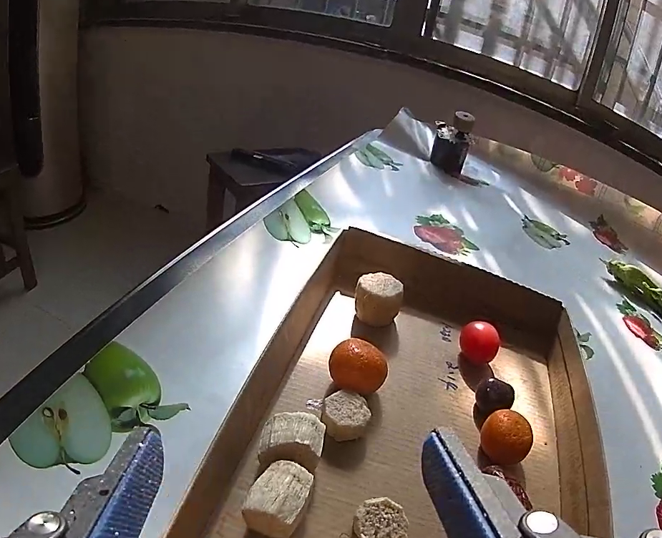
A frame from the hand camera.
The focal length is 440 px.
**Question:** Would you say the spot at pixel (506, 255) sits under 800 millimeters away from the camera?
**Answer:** yes

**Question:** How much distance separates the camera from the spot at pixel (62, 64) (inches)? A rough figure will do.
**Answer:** It's roughly 53 inches from the lens.

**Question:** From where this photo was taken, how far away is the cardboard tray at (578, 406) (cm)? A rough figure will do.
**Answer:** Maybe 25 centimeters.

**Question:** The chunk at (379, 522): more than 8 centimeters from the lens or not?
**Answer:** yes

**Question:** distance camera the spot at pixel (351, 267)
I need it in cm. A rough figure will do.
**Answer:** Roughly 36 centimeters.

